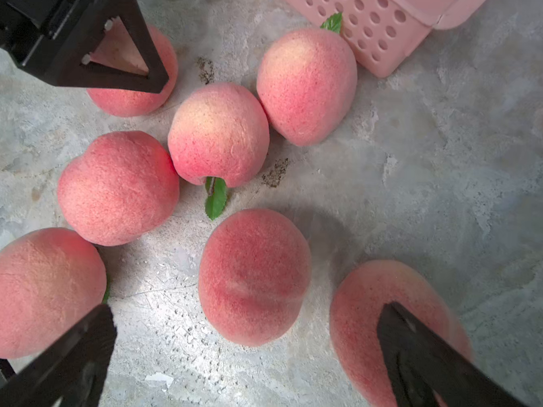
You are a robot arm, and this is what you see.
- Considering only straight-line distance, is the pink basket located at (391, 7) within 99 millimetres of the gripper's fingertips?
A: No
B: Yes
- A
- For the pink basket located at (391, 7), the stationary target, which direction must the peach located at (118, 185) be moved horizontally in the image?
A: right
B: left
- A
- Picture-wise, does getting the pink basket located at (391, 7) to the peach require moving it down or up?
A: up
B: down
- B
